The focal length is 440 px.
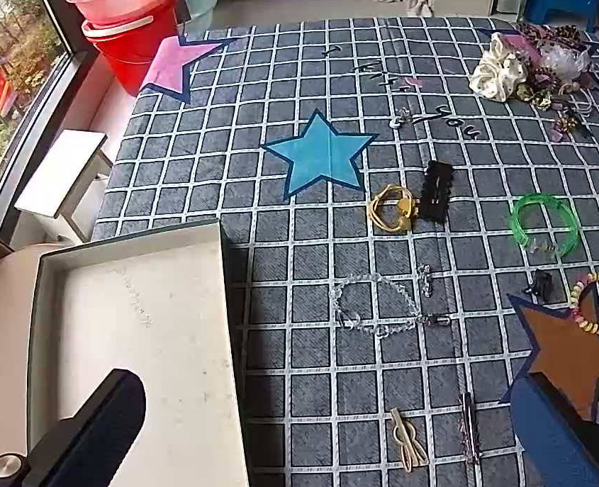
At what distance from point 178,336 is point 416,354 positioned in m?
0.216

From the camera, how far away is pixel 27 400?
33.6 centimetres

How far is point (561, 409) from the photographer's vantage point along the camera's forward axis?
0.083 metres

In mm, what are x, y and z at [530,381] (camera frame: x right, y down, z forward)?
(59, 35, 97)

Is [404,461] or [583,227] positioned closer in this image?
[404,461]

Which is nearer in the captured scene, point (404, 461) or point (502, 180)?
point (404, 461)

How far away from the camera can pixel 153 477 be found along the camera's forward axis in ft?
1.068

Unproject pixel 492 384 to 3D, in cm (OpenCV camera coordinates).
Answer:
(16.7, 12.3, 34.1)

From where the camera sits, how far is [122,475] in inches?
12.89

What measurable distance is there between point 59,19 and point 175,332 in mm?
1426

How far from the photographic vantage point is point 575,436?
74 millimetres

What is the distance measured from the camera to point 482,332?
0.366 metres

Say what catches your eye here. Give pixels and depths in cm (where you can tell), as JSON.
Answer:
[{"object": "clear bead necklace", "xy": [378, 306]}, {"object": "green bangle", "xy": [546, 222]}, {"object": "empty white tray", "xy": [151, 388]}, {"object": "yellow band", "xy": [390, 208]}, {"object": "metal bar clip", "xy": [468, 427], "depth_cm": 32.0}, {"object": "black clip", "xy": [436, 191], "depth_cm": 44.4}]

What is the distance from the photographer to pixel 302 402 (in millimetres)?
355

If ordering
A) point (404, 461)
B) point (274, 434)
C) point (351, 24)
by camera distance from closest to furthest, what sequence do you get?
point (404, 461), point (274, 434), point (351, 24)

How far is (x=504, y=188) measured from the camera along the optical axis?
44.3 centimetres

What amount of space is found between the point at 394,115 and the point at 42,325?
1.531ft

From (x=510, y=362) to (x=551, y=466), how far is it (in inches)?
11.92
